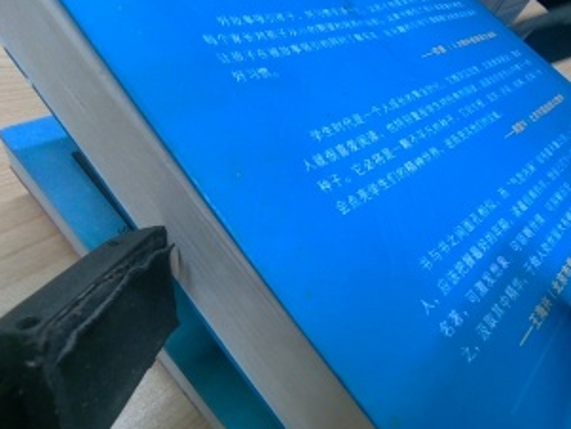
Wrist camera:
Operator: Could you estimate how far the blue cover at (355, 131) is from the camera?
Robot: ~99mm
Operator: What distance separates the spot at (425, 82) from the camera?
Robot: ~123mm
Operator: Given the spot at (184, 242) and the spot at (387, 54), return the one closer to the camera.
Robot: the spot at (184, 242)
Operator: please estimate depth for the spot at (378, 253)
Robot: ~74mm
